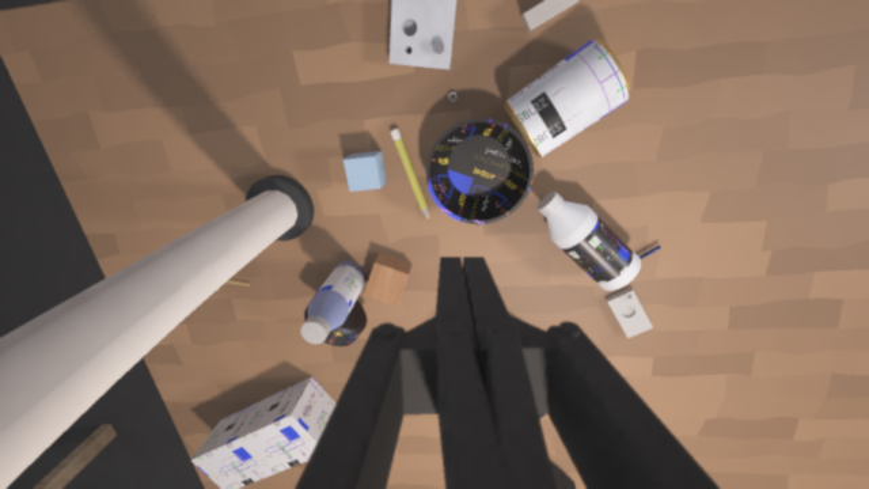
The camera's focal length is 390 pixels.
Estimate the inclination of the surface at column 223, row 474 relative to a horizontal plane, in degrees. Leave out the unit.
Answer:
0
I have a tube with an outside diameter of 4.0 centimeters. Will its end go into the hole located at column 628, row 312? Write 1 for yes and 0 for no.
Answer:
0
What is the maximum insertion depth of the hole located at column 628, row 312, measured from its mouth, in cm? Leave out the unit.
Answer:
0.4
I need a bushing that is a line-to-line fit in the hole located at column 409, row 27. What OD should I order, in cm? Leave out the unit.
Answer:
1.7
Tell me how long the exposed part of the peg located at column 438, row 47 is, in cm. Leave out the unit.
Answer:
0.8
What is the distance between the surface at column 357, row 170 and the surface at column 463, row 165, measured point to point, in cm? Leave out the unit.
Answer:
13.3
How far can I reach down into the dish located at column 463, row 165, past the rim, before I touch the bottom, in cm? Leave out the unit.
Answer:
4.0
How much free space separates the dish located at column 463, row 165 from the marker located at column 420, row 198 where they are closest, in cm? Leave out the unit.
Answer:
2.9
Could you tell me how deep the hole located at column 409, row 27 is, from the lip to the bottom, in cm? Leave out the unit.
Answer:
1.5
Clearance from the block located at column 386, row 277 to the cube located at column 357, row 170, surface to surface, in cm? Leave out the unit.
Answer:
10.2
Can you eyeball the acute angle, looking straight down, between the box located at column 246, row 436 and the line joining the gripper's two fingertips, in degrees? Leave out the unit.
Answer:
32
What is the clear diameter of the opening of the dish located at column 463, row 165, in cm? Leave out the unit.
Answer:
11.7
